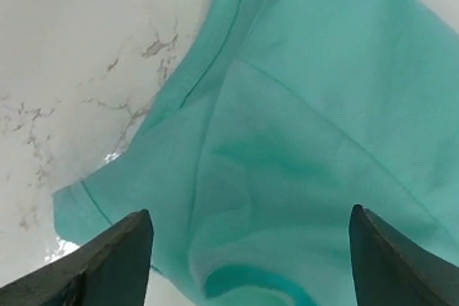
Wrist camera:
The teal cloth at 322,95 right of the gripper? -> Yes
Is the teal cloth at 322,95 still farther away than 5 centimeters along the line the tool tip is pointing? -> Yes
